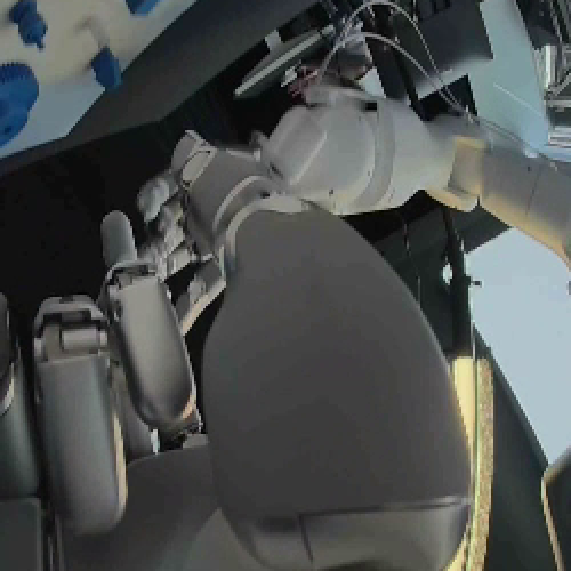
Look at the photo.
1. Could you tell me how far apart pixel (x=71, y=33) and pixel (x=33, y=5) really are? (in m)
My estimate is 0.051 metres.
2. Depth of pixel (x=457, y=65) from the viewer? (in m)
The depth is 1.113 metres.
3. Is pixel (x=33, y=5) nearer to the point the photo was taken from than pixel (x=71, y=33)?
Yes
